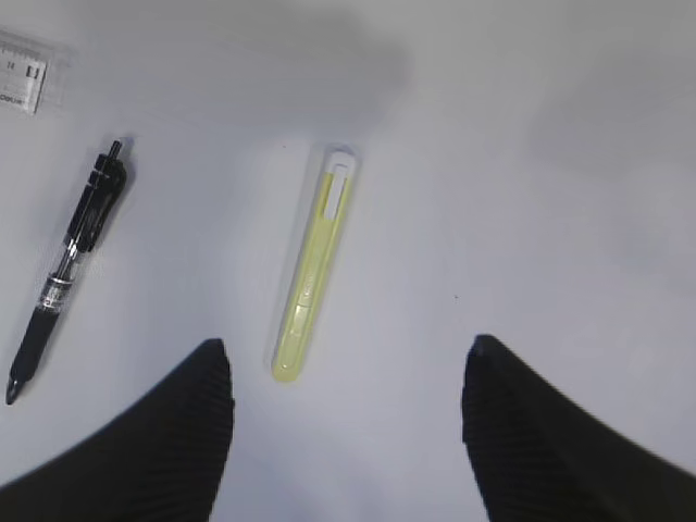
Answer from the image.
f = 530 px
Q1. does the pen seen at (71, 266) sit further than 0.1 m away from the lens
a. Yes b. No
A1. a. Yes

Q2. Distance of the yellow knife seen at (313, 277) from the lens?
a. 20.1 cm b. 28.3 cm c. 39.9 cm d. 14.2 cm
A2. b. 28.3 cm

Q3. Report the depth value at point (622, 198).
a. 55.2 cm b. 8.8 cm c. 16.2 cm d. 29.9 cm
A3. d. 29.9 cm

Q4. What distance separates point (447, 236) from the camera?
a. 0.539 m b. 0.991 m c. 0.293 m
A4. c. 0.293 m

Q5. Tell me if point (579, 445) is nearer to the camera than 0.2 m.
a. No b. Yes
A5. b. Yes

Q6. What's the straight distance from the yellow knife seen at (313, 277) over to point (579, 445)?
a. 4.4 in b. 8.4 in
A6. b. 8.4 in

